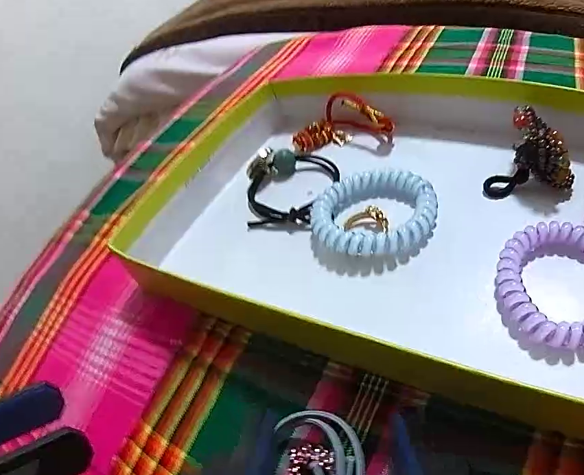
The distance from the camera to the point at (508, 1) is 14.9 inches.
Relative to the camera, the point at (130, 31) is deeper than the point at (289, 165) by 45.9 inches.
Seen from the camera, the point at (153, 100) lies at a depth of 26.3 inches.
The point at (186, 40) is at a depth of 25.9 inches.
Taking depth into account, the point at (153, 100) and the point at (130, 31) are 39.2 inches apart.
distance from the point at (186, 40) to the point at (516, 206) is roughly 25.9 inches
